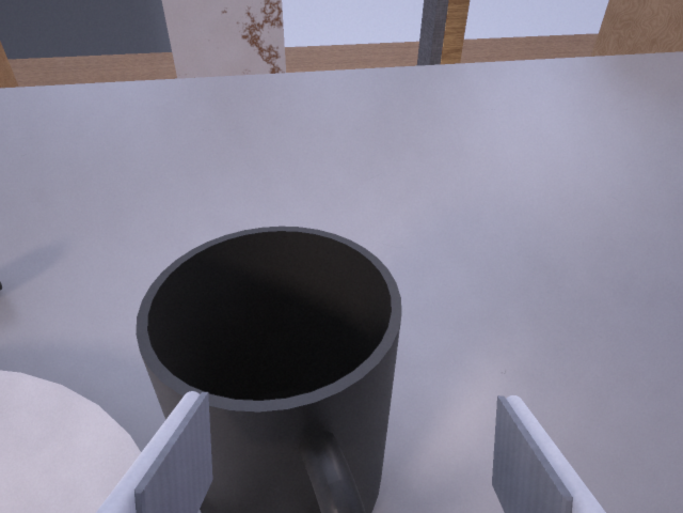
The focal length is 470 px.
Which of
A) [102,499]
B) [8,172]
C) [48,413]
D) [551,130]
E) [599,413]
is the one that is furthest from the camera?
[551,130]

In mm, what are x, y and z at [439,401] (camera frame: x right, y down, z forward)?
(46, 69, 224)

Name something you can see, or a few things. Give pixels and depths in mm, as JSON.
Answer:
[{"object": "mug", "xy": [276, 346], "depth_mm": 204}]

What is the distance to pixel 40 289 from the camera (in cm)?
28.3

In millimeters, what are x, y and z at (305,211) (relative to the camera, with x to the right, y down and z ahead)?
(-27, -34, 355)

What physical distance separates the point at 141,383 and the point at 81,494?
6.2 cm

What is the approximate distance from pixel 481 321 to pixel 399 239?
87 millimetres

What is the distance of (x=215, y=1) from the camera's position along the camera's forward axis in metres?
1.42

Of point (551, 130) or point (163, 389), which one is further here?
point (551, 130)

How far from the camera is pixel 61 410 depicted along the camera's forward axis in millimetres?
197

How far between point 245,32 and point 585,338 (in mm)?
1505

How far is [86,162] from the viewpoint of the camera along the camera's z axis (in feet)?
1.36

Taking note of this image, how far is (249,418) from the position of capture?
0.11 meters

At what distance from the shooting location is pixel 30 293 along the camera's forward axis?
280 millimetres

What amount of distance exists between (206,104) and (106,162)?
6.12 inches

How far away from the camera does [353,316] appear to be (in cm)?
17.8

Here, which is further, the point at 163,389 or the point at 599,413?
the point at 599,413

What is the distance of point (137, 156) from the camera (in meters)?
0.42
